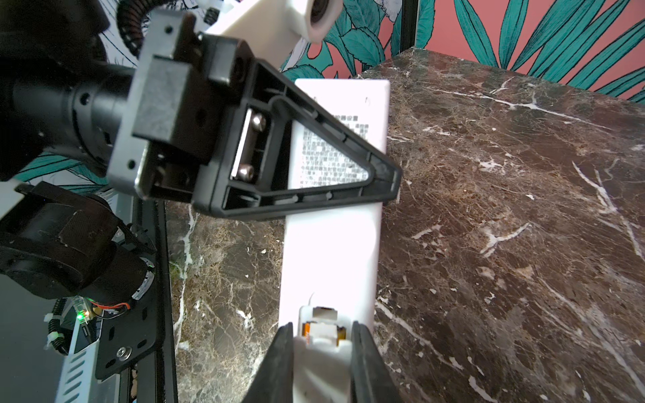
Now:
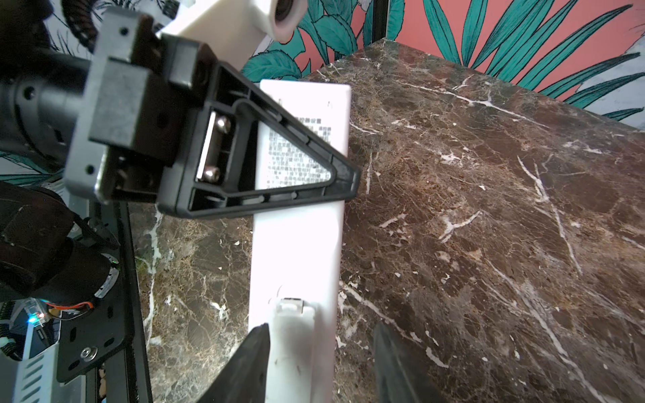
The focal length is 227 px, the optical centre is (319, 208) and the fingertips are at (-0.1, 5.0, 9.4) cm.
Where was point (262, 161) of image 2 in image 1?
[296, 161]
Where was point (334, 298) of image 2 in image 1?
[370, 310]
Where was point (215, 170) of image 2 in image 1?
[249, 168]
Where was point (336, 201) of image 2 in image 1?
[374, 203]
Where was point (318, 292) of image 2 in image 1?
[353, 301]
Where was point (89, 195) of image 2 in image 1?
[129, 190]
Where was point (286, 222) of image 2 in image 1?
[320, 225]
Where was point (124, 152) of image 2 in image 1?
[164, 148]
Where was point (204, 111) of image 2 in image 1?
[241, 108]
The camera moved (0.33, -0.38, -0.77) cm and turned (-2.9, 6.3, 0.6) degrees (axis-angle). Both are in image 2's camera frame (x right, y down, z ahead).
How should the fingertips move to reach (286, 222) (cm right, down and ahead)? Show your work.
In image 1: (320, 225)
Lens distortion: small
Corrected for the turn = (320, 225) rotated by (2.9, -6.3, -0.6) degrees = (295, 214)
Parallax in x = 295 - 286 = 9 px, too small to triangulate
Depth by eye ~ 11.9 cm
Right of the camera = (x - centre x) * depth / focal length = (286 - 319) * 11.9 / 227 = -1.7 cm
Down from the camera = (y - centre y) * depth / focal length = (222 - 208) * 11.9 / 227 = 0.7 cm
Offset = (right, down, depth) - fingertips = (-1.7, 0.7, 11.9) - (-0.1, 5.0, 9.4) = (-1.6, -4.3, 2.5) cm
If I closed now, would that point be between the fingertips? no
